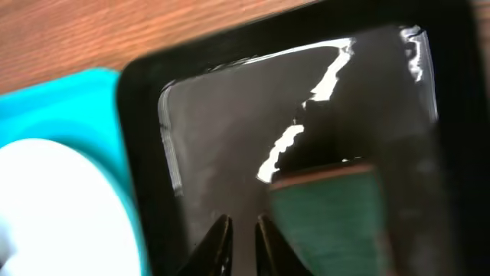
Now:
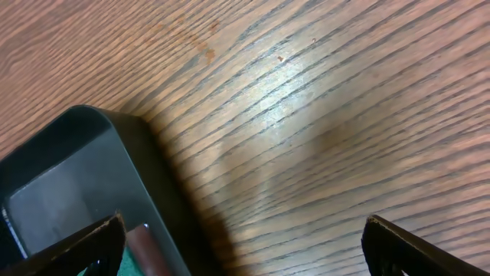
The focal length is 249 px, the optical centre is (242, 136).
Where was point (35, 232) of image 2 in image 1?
[188, 135]
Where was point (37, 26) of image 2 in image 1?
out of view
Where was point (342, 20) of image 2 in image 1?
out of view
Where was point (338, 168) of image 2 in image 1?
out of view
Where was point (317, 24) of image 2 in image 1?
out of view
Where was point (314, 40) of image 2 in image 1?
out of view
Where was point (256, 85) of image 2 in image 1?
out of view
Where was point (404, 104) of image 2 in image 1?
out of view
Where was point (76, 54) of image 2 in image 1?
out of view
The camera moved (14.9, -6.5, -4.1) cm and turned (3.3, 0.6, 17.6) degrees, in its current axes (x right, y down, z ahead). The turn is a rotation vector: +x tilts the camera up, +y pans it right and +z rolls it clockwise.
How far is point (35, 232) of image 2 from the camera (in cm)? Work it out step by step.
In image 1: (188, 135)
Lens distortion: small
With the camera's turn undone = (188, 135) rotated by (-3.3, -0.6, -17.6) degrees = (190, 166)
Shift in x = 190 − 35 = 155 px
Pixels from centre = 190 − 242 = -52 px
Depth = (focal length × move right − pixels from centre × move ahead) ÷ shift = (249 × 14.9 − (-52) × (-4.1)) ÷ 155 = (3710.1 − 213.2) ÷ 155 = 3496.9 ÷ 155 = 22.6 cm
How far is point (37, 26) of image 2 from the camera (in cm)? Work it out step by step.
In image 1: out of view, so can't triangulate
Estimated depth ≈ 20.2 cm
